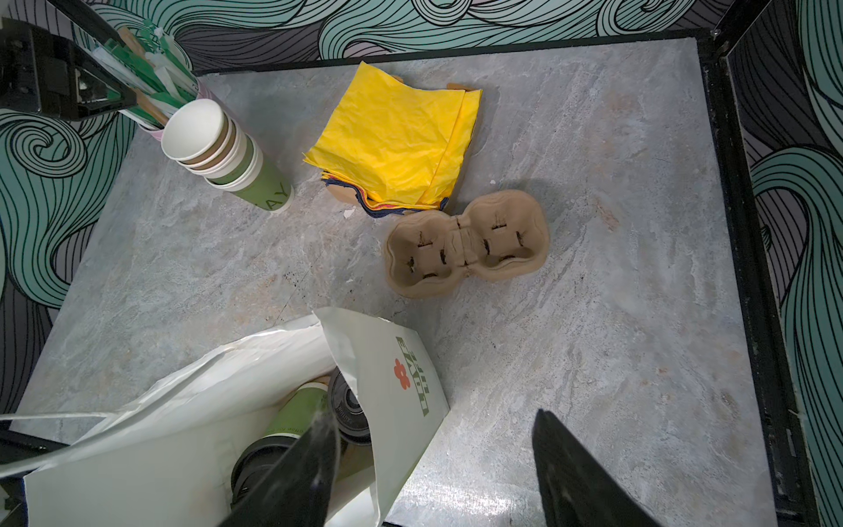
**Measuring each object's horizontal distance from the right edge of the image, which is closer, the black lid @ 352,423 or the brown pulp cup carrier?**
the brown pulp cup carrier

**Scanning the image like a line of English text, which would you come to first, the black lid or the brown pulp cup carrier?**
the black lid

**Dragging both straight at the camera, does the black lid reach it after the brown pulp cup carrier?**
no

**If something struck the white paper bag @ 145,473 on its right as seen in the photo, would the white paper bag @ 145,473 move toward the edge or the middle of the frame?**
the edge

